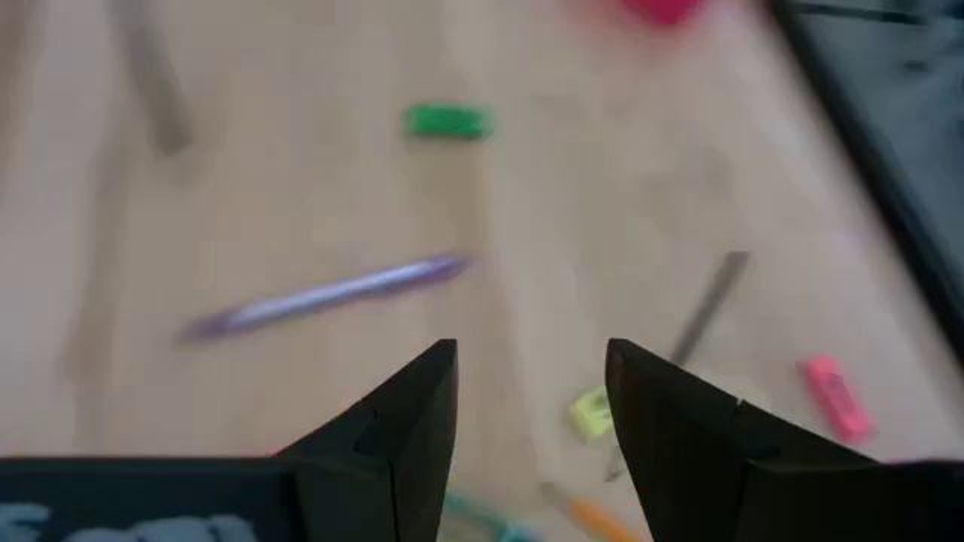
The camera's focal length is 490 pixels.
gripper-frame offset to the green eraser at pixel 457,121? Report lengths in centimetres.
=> You'd move 2.7 centimetres left, 3.8 centimetres up and 21.4 centimetres forward.
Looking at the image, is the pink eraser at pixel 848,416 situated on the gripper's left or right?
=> My answer: right.
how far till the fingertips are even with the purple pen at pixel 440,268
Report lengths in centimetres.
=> Around 14.4 centimetres forward.
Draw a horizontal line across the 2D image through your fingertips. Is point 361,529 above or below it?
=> In the 2D image, point 361,529 is below the fingertips.
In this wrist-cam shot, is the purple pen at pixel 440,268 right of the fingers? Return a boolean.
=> false
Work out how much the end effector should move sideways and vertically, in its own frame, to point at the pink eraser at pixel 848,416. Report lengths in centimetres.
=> The alignment correction needed for the pink eraser at pixel 848,416 in the tool frame is 19.7 centimetres right and 11.7 centimetres down.
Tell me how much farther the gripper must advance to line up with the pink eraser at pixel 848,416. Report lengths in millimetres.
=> Close to 134 millimetres.
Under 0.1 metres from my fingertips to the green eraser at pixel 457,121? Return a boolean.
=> false
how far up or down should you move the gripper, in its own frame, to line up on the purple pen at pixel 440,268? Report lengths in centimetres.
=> The gripper's vertical error to the purple pen at pixel 440,268, expressed in its own frame, is 3.2 centimetres down.
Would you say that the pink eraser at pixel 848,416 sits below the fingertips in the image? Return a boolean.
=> True.
